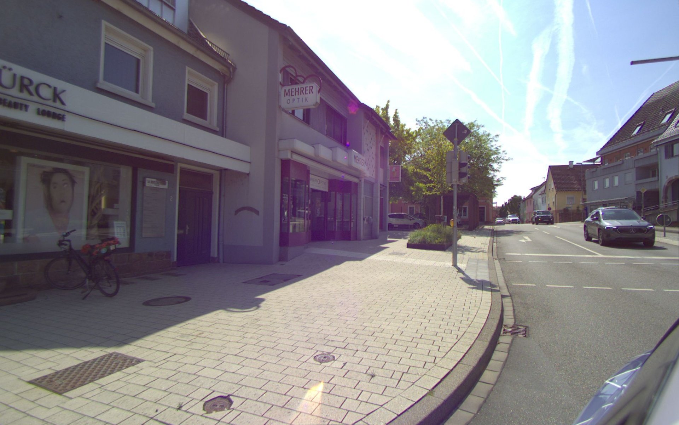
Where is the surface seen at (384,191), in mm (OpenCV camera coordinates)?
(2627, -848, 18485)

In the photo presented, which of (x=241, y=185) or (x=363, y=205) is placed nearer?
(x=241, y=185)

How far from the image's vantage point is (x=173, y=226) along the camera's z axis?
30.8 feet

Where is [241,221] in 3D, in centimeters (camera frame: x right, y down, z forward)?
(-289, 39, 1083)

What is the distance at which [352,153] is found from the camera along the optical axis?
12784 mm

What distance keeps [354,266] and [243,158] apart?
4468 mm

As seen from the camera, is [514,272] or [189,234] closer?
[514,272]

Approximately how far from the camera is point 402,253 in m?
12.0

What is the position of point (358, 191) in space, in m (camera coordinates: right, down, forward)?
(1.01, -0.72, 15.32)

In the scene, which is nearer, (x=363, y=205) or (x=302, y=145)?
(x=302, y=145)

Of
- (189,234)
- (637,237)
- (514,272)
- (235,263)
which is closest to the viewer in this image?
(514,272)

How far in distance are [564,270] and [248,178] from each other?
9168 mm

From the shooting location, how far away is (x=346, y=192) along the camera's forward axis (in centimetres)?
1638

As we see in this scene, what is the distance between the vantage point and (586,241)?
17.5m

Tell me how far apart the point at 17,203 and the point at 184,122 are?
417cm

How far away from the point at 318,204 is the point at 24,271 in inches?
401

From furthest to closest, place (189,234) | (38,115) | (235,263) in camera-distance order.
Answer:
(235,263) > (189,234) > (38,115)

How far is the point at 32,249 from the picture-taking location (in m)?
6.56

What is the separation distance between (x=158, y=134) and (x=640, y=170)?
4947cm

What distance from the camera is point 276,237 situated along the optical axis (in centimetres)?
1027

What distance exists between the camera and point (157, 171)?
8885 millimetres

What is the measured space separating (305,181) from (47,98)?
7239 mm

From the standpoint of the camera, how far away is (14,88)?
541 centimetres
